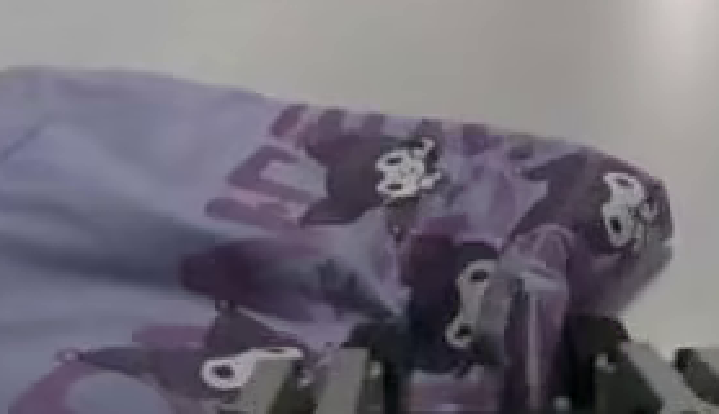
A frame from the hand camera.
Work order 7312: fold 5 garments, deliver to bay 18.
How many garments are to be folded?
The work order calls for 5 garments to be folded.

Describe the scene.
A soft, light purple item printed with dark cartoon characters and purple lettering lies bunched up against a plain pale grey background. Dark and grey gripper parts show along the bottom edge. The picture is rather blurry.

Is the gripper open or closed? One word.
Open

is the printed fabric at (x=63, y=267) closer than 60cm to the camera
Yes

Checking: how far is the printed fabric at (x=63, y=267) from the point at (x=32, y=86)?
11.9cm

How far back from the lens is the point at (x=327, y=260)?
24.9cm

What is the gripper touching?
The gripper's fingers appear to be touching a purple item with cartoon faces printed on it.

